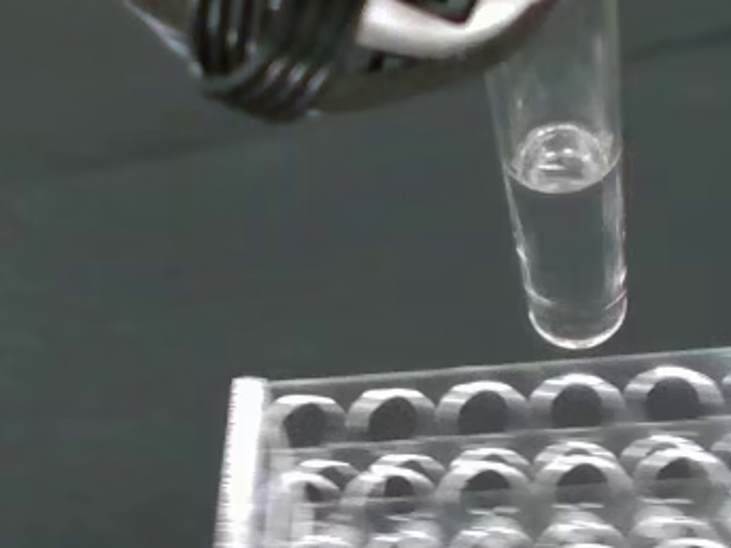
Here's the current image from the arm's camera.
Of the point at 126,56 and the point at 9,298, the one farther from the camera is the point at 126,56.
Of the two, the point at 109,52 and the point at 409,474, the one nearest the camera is the point at 409,474.
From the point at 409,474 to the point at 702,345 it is 4.1 inches.
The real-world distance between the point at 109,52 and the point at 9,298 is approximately 5.2 inches.
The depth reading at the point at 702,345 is 16.6 inches.
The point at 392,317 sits 17.6 inches from the camera.
